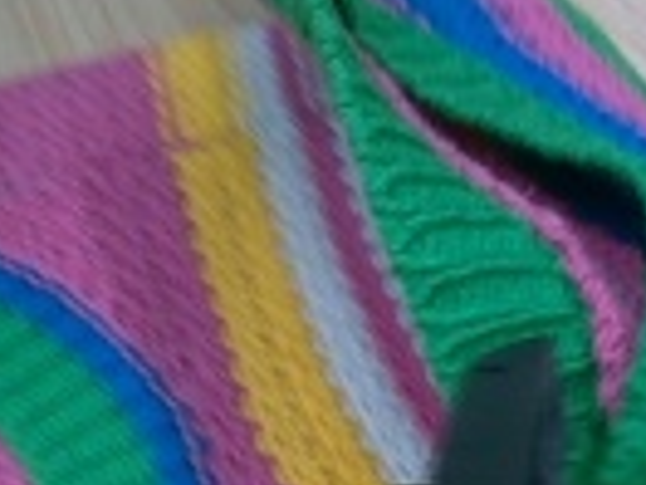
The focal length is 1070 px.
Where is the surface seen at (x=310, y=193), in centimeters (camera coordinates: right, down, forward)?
(-0.1, -0.8, 19.6)

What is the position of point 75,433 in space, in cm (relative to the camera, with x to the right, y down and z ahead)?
(-3.6, 2.9, 17.1)

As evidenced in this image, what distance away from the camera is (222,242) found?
191 mm

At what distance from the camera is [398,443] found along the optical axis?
164 millimetres

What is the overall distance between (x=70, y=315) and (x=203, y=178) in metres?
0.034

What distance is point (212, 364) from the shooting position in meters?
0.176

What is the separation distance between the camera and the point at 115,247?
0.192 metres

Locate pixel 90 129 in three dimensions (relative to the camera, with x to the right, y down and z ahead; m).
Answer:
(-0.039, -0.019, 0.209)

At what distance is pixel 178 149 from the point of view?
8.06 inches

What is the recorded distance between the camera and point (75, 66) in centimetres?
21.9

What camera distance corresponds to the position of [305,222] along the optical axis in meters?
0.192

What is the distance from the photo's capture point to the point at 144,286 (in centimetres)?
18.7

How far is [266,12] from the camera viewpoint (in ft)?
0.753
